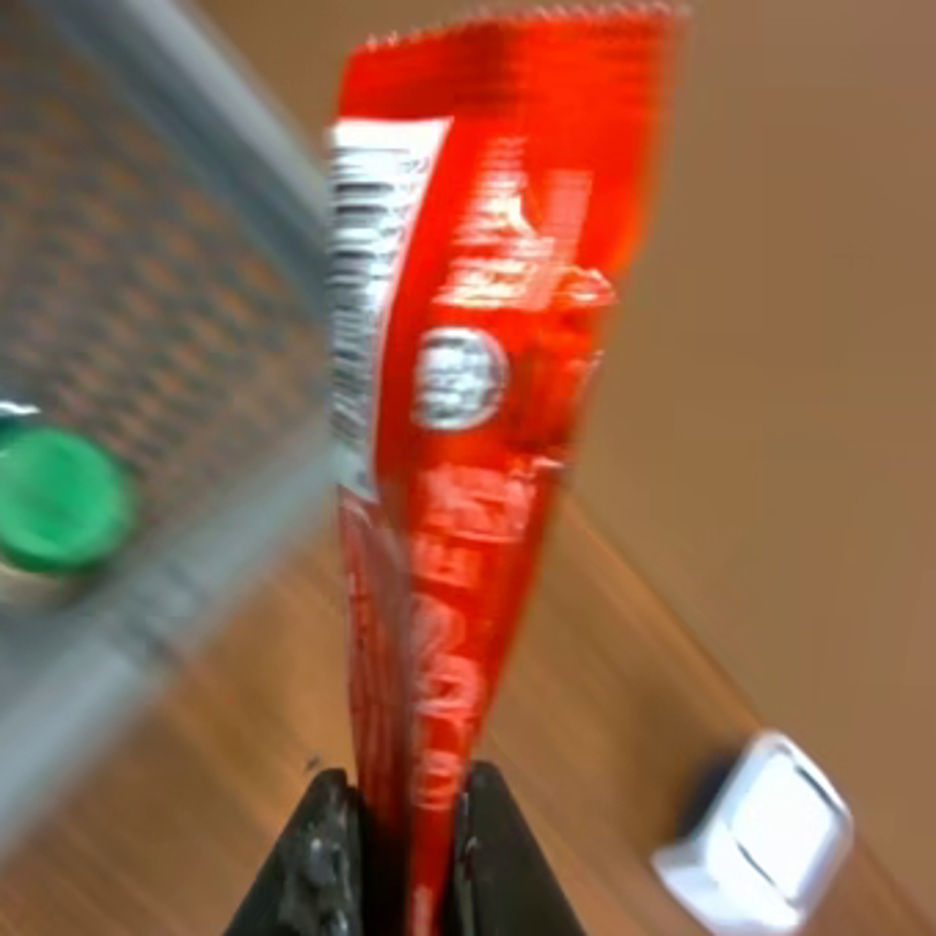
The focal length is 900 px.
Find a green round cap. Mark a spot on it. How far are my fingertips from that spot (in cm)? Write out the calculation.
Where the fingertips would meet: at (403, 813), depth ≈ 9.5 cm
Green round cap: at (53, 507), depth ≈ 40.5 cm
Ahead = object depth - fingertip depth = 40.5 - 9.5 = 31.0 cm
Right of the fingertips ≈ -16.2 cm
Down from the fingertips ≈ -2.9 cm
Total distance = √(ahead² + right² + down²) = √(31.0² + (-16.2)² + (-2.9)²) = 35.1 cm
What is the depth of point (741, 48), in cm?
49.9
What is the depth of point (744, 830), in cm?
62.9
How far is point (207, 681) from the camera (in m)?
0.54
